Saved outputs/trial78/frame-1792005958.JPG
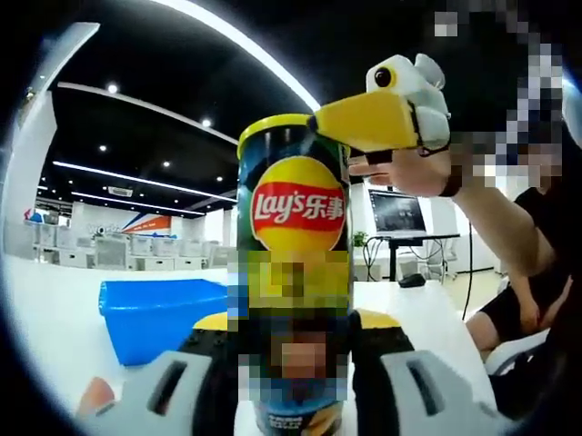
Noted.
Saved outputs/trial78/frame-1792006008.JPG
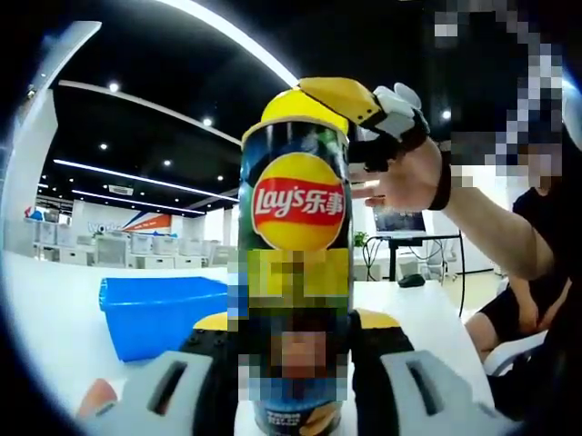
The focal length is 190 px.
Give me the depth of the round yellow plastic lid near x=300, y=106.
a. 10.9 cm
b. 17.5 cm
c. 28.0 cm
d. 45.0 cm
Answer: a
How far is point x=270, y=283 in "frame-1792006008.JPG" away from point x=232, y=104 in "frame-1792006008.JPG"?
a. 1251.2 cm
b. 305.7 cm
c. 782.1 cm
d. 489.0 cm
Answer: b
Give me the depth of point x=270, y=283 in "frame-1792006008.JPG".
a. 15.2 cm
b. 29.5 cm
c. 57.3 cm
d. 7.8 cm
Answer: d
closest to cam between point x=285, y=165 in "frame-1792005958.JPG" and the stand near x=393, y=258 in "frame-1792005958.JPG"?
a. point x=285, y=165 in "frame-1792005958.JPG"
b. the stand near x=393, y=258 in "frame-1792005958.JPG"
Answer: a
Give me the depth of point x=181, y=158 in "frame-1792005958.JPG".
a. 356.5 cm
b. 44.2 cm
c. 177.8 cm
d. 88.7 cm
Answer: a
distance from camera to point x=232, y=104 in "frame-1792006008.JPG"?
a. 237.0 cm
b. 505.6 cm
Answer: a
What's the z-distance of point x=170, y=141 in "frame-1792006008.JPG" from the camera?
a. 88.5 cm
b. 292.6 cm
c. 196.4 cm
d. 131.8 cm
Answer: b
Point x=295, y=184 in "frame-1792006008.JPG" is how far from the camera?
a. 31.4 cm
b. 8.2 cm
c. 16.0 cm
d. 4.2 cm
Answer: b
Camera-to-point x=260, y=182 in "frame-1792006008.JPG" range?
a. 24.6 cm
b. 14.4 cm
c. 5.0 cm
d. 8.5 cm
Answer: d
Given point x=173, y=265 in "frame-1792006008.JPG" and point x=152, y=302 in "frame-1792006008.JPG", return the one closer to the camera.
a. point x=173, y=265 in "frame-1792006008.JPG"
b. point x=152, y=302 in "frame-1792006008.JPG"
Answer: b
